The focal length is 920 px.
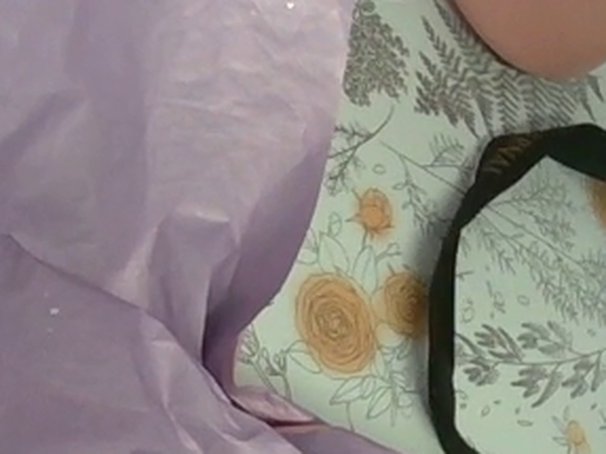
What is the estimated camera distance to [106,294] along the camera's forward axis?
0.22 metres

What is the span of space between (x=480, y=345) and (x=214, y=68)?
203 mm

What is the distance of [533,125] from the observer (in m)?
0.47

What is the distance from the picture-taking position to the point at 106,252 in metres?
0.23

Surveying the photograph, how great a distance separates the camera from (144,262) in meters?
0.25

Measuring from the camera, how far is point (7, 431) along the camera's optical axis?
0.559 feet

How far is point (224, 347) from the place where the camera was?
0.25 metres

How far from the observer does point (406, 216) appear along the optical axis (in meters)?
0.39

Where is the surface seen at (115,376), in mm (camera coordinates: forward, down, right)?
(203, 34, -43)

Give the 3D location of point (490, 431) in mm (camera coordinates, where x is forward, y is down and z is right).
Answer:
(373, 83, 74)

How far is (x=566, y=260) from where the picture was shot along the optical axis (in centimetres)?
45.0

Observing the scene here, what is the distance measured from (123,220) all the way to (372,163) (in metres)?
0.17

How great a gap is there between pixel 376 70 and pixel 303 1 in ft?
0.58

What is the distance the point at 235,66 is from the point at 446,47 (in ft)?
0.77

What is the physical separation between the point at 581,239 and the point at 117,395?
1.040 feet

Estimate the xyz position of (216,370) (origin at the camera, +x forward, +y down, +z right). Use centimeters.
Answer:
(25.2, 4.0, -2.5)

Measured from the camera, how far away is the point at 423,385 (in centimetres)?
35.8
